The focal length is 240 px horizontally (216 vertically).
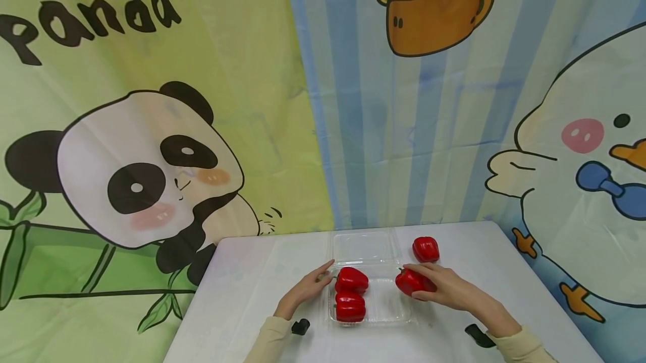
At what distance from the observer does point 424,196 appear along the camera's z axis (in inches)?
29.70

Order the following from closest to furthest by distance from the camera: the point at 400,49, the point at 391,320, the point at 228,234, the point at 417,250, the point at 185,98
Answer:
1. the point at 400,49
2. the point at 185,98
3. the point at 391,320
4. the point at 417,250
5. the point at 228,234

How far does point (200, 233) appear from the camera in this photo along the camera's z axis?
2.523ft

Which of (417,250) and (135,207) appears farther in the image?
(417,250)

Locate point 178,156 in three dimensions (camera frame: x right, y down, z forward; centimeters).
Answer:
(-41.1, -8.1, 66.2)

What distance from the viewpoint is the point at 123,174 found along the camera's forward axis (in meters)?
0.55

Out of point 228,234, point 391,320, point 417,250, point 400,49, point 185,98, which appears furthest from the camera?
point 228,234

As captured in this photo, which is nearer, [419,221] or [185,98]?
[185,98]

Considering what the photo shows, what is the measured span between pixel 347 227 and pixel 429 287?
370 mm

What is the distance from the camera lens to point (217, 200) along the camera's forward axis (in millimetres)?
774

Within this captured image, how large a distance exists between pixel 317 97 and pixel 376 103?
135mm

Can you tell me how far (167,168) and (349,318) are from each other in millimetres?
633

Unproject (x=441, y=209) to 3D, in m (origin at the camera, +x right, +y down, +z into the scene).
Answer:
(0.392, 0.101, 0.797)

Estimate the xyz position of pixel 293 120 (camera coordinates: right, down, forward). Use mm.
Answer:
(-78, -169, 586)

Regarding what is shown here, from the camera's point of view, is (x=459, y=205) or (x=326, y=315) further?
(x=459, y=205)

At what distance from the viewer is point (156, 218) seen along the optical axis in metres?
0.61

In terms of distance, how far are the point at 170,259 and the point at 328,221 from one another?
1.603ft

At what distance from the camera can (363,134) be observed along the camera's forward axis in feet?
1.95

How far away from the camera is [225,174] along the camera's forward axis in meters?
0.70

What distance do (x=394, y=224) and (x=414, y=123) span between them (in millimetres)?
422

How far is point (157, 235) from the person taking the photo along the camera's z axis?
62.4cm

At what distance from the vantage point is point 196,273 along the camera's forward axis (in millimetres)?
767

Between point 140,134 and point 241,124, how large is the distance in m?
0.22
